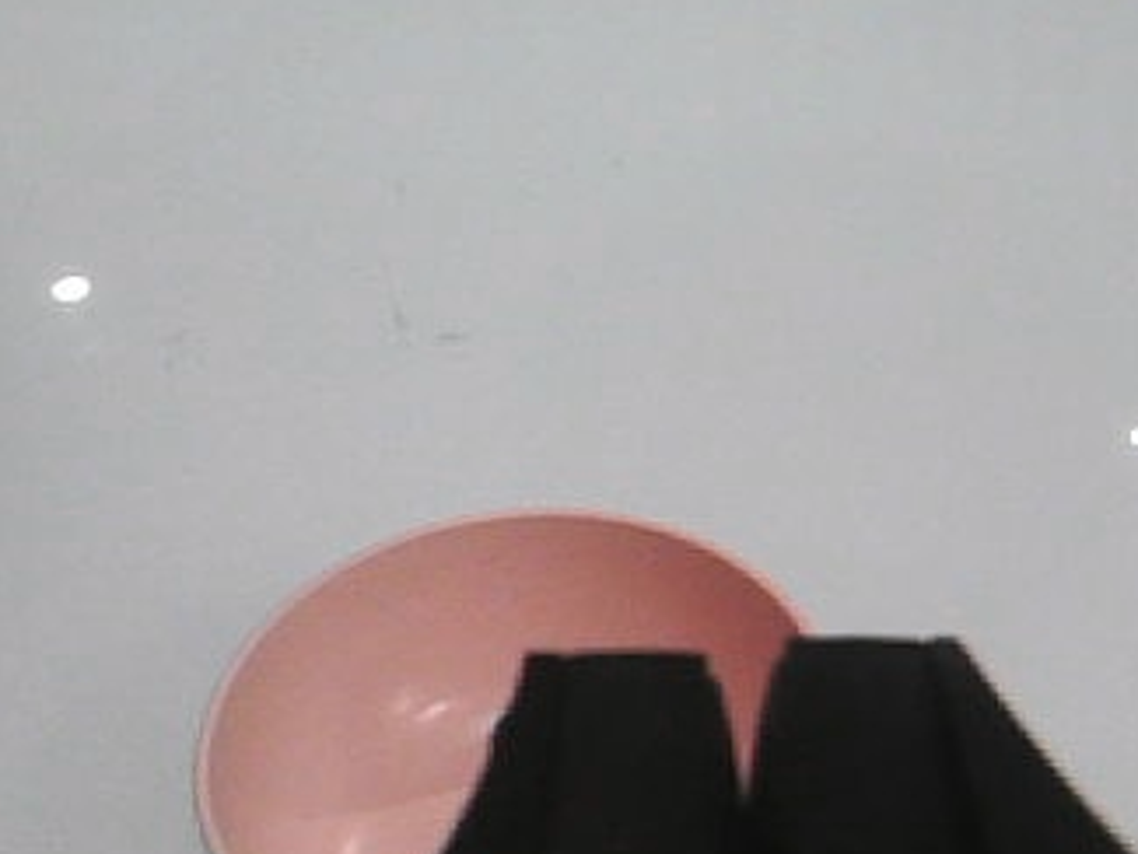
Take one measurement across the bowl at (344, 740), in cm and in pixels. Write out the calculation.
True span ≈ 13.0 cm
Edge pixels: (211, 848), (726, 558)
Span in the image = sqrt((726 - 211)^2 + (848 - 558)^2) = 591 px
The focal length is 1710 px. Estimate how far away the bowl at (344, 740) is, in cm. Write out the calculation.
Depth = focal length * true span / span in the image = 1710 * 13.0 / 591 = 37.6 cm
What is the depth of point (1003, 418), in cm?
54.9
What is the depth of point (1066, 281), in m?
0.61
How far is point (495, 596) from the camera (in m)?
0.41
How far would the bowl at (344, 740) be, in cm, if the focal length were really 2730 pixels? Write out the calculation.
Depth = focal length * true span / span in the image = 2730 * 13.0 / 591 = 60.1 cm
